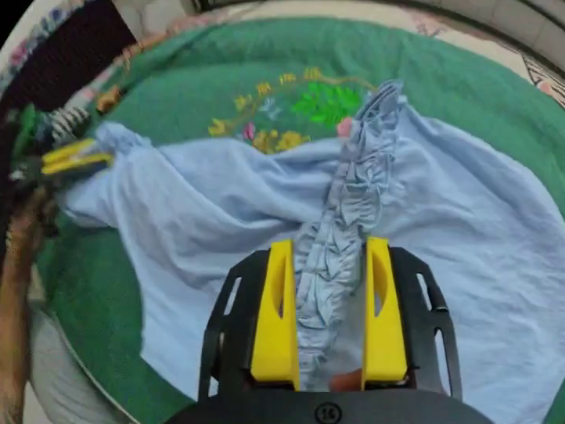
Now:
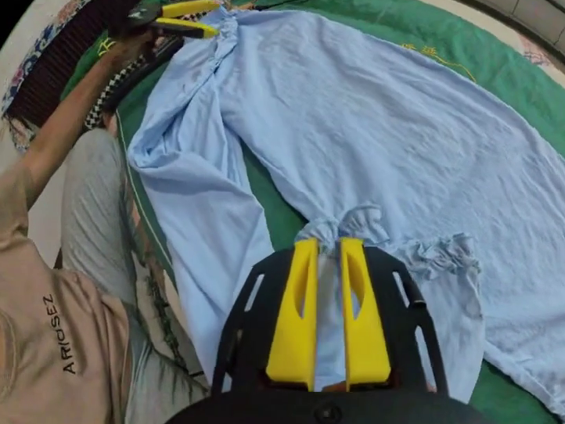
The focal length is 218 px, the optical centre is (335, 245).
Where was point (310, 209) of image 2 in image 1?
hidden
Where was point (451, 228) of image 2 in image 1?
hidden
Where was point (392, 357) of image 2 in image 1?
on the gripper
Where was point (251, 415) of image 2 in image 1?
on the gripper
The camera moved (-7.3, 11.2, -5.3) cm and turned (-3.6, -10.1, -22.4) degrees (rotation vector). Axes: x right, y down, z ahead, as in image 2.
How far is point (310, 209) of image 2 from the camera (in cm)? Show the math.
Match in image 1: hidden, so can't triangulate
Estimated depth: about 23.2 cm
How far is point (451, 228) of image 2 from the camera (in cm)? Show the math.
Match in image 1: hidden, so can't triangulate
Estimated depth: about 22.9 cm
